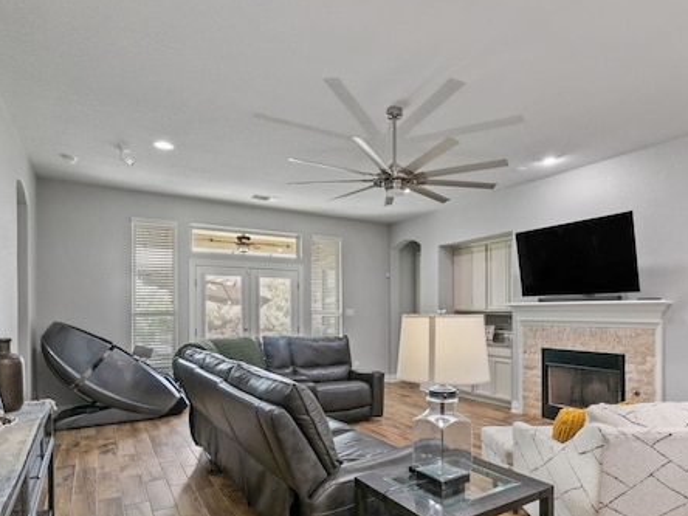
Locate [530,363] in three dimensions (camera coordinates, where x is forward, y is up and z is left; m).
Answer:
(5.23, -1.27, -2.25)

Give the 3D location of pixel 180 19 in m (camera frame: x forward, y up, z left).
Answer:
(2.53, 1.25, 0.85)

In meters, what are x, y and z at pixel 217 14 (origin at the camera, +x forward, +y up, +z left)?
(2.47, 1.25, 0.64)

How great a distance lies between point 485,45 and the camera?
8.72 feet

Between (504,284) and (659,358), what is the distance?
7.89 ft

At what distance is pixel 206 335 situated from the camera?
6.46m

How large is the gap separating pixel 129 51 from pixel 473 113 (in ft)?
7.84

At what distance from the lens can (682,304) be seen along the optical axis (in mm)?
3863

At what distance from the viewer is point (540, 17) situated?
2.39m

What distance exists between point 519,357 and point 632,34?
12.7ft

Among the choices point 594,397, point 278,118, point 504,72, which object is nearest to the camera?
point 504,72

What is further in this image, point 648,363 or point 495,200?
point 495,200

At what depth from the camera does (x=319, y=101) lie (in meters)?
3.41

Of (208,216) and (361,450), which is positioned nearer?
(361,450)

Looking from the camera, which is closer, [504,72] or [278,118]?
[504,72]

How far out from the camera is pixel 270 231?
7.09m

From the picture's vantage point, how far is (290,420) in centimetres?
199

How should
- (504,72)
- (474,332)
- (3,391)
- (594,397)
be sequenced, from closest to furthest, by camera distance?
1. (474,332)
2. (3,391)
3. (504,72)
4. (594,397)

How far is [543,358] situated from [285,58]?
13.9 feet

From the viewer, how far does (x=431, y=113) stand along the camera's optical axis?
11.6 feet

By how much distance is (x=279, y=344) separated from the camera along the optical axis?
5.74 metres

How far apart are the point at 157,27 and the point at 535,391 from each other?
16.5 feet

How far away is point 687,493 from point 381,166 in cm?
256
